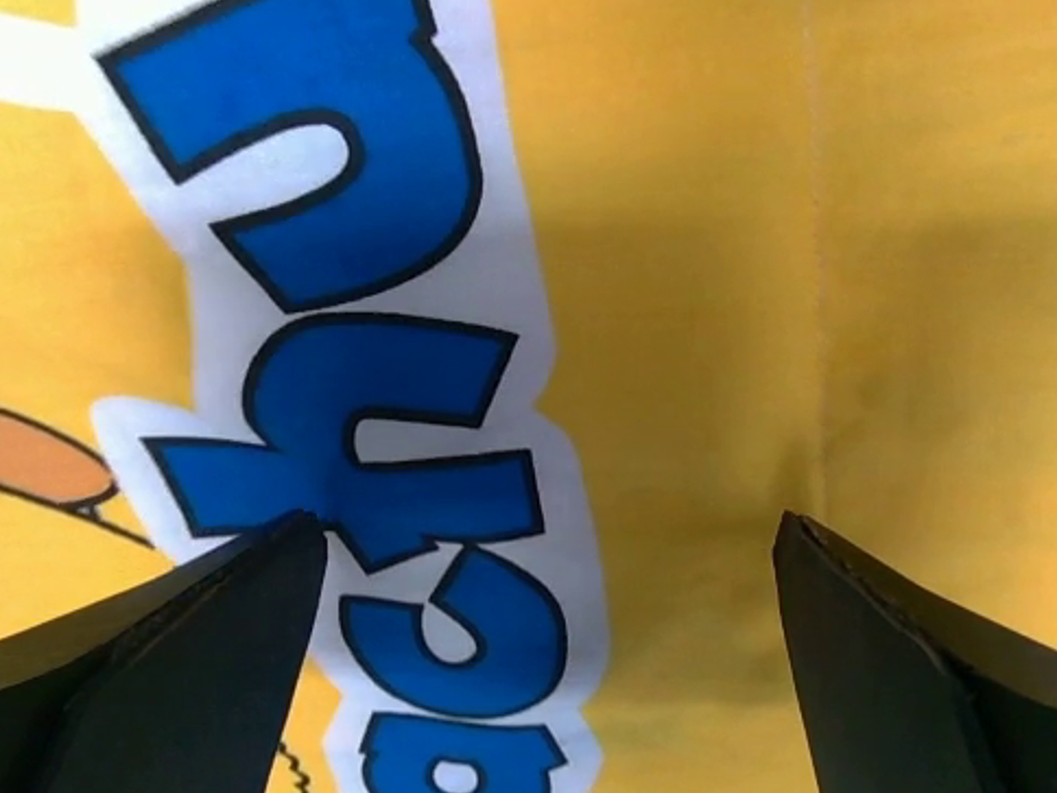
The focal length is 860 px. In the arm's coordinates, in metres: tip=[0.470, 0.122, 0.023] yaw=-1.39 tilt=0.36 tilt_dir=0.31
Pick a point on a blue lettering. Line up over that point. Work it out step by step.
Blue lettering: pixel (324, 42)
Where the gripper would land: (549, 521)
Offset right in the image ≈ -0.027 m
Offset up in the image ≈ 0.078 m
Image right, in the arm's axes = (cos(yaw), sin(yaw)) = (cos(-1.39), sin(-1.39)) = (0.180, -0.984)
Image up, in the arm's axes = (-sin(yaw), cos(yaw)) = (0.984, 0.180)
Move = offset right · image right + offset up · image up = -0.027 · (0.180, -0.984) + 0.078 · (0.984, 0.180) = (0.072, 0.041) m
Goal = tip + move = (0.470, 0.122) + (0.072, 0.041) = (0.542, 0.163) m
Length of the move = √(0.072² + 0.041²) = 0.083 m
Lined up before moving (within 0.02 m)? 0.083 ≥ 0.02, so no
